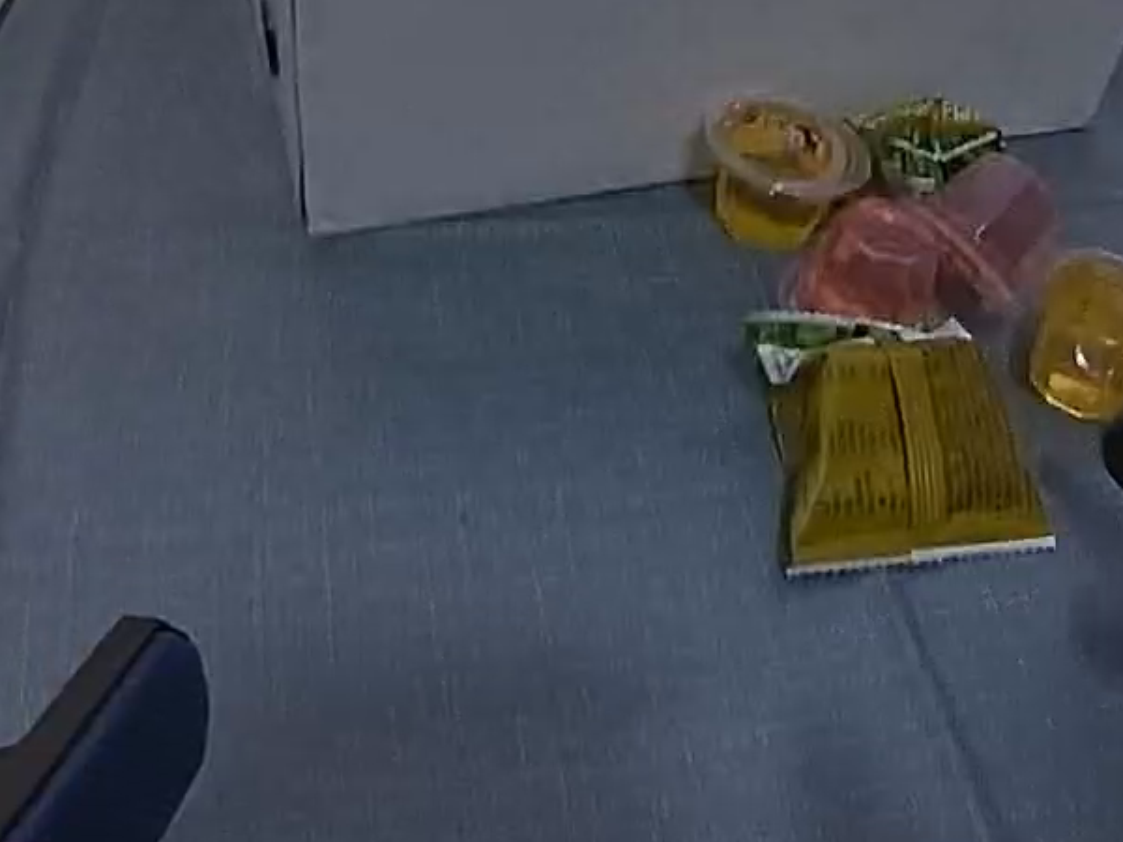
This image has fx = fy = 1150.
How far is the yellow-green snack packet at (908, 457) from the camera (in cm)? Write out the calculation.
Physical size ≈ 5.3 cm
Edges: (896, 338), (919, 561)
Size in pixels = sqrt((919 - 896)^2 + (561 - 338)^2) = 224 px
Distance from the camera = focal length * physical size / size in pixels = 1150 * 5.3 / 224 = 27.2 cm
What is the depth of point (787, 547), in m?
0.25
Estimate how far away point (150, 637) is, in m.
0.10
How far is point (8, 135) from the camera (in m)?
0.31
